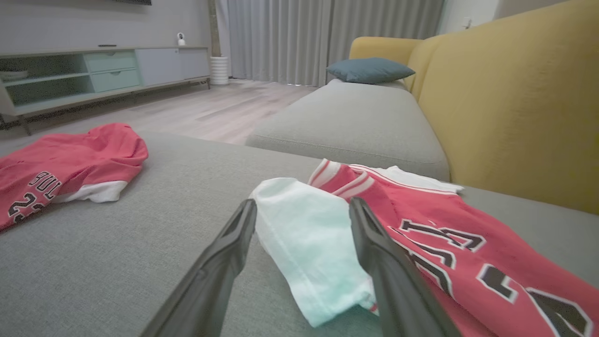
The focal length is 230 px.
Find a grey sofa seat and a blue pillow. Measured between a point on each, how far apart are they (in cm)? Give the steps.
Grey sofa seat: at (356, 123), depth ≈ 66.0 cm
Blue pillow: at (373, 70), depth ≈ 149.1 cm
Difference in the image plane ≈ 65.5 cm
Depth difference = 149.1 − 66.0 = 83.1 cm
Total distance = √(difference in the image plane² + depth difference²) = √(65.5² + 83.1²) = 105.8 cm
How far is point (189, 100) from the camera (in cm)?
237.8
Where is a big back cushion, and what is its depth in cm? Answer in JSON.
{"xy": [508, 95], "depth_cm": 41.3}
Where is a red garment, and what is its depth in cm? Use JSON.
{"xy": [69, 167], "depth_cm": 28.0}
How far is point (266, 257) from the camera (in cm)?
21.1
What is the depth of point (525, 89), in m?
0.385
